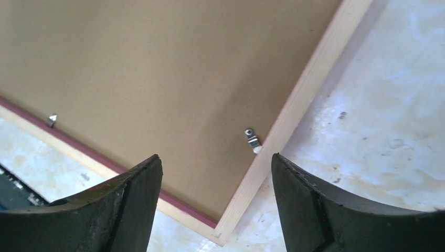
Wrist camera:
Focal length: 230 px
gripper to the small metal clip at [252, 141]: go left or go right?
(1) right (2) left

1

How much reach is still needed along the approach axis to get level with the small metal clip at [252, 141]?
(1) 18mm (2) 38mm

2

